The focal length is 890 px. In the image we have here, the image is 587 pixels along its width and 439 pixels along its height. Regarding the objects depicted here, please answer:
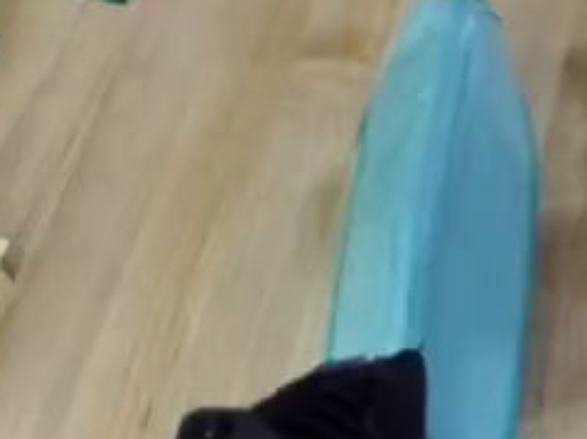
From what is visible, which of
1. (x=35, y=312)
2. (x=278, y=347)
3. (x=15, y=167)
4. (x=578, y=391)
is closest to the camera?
(x=578, y=391)

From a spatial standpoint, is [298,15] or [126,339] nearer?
[126,339]

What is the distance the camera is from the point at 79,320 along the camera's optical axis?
0.436m

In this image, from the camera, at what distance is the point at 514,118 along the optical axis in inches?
15.04

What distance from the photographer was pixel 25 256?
45.7cm

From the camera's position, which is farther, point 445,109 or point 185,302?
point 185,302

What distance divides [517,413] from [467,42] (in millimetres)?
152

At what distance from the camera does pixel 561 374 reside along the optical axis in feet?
1.229

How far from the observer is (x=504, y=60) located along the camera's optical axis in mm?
384

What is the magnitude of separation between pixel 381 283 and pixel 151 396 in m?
0.153

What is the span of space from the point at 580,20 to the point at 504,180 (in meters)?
0.136

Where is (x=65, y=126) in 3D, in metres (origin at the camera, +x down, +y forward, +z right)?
(-0.046, 0.487, -0.114)

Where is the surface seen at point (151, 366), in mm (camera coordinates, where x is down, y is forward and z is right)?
(68, 418, -64)

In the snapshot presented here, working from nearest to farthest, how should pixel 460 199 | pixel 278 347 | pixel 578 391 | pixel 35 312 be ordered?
pixel 460 199
pixel 578 391
pixel 278 347
pixel 35 312

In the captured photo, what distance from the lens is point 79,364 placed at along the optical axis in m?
0.426

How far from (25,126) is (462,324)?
27.4 centimetres

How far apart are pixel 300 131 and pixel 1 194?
0.153m

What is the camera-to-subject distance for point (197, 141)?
467 mm

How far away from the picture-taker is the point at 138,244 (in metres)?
0.447

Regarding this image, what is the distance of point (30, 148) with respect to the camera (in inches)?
19.11

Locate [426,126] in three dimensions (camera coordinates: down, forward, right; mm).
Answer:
(-36, 343, 51)

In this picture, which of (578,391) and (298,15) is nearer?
(578,391)

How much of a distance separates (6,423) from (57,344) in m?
0.041
